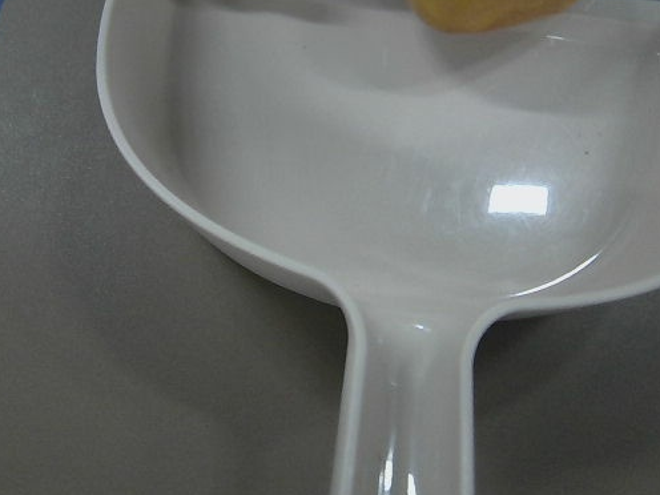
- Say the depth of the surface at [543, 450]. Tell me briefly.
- Approximately 0.212 metres.
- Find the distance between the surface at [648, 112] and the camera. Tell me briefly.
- Roughly 0.249 metres from the viewpoint.
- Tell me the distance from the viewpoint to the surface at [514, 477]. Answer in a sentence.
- The depth is 0.209 metres.
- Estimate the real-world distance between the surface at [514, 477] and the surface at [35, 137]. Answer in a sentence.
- I'd say 0.213 metres.
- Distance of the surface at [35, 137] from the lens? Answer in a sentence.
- The camera is 0.236 metres from the surface at [35, 137].
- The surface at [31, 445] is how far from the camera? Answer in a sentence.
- It's roughly 0.204 metres from the lens.
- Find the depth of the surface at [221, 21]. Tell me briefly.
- Roughly 0.253 metres from the viewpoint.
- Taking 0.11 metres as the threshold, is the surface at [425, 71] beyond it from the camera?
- yep
